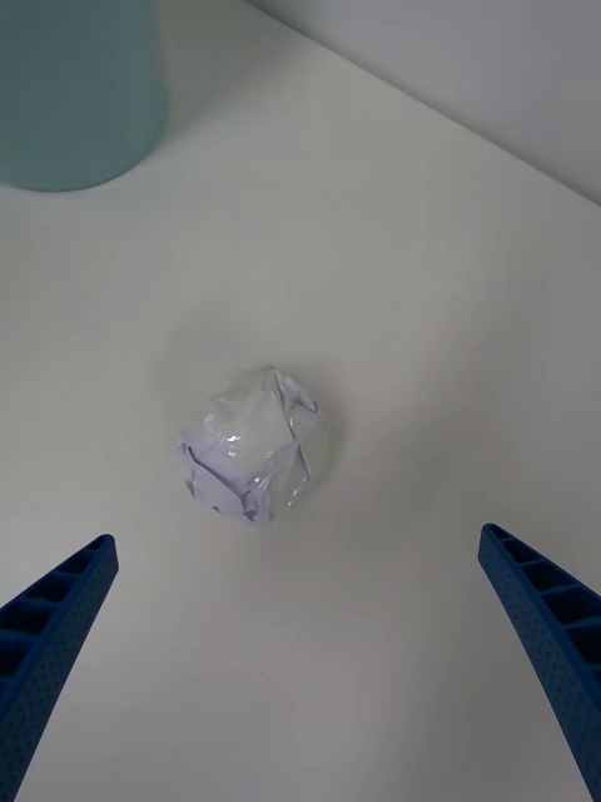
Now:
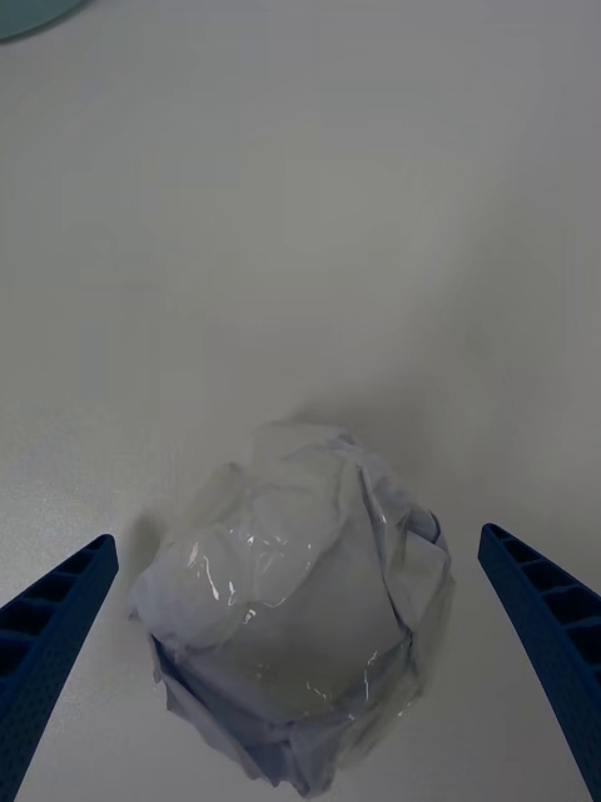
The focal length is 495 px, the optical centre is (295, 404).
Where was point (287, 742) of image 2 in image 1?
[249, 491]
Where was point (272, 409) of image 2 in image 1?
[240, 370]
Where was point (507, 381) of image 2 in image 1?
[368, 352]
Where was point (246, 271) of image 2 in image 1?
[224, 299]
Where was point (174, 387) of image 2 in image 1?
[188, 360]
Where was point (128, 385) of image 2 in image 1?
[163, 360]
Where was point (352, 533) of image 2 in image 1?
[271, 397]
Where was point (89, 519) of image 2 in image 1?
[145, 428]
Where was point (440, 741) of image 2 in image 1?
[336, 539]
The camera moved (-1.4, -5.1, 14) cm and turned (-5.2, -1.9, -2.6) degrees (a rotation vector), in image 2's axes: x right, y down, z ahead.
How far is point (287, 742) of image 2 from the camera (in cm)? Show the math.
In image 1: (249, 491)
Lens distortion: small
Without the rotation = (249, 491) rotated by (5.2, 1.9, 2.6) degrees = (263, 443)
Disparity in y = 443 - 742 = -299 px
Pixels from centre = 443 - 404 = 39 px
Depth = (focal length * move down - pixels from centre * move ahead) / disparity = (495 * (-5.1) - 39 * 14) / (-299) = (-2524.5 - 546) / (-299) = -3070.5 / (-299) = 10.3 cm
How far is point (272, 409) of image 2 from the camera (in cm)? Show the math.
In image 1: (240, 370)
Lens distortion: small
Without the rotation = (240, 370) rotated by (5.2, 1.9, 2.6) degrees = (259, 323)
Disparity in y = 323 - 409 = -86 px
Pixels from centre = 323 - 404 = -81 px
Depth = (focal length * move down - pixels from centre * move ahead) / disparity = (495 * (-5.1) - (-81) * 14) / (-86) = (-2524.5 - (-1134)) / (-86) = -1390.5 / (-86) = 16.2 cm
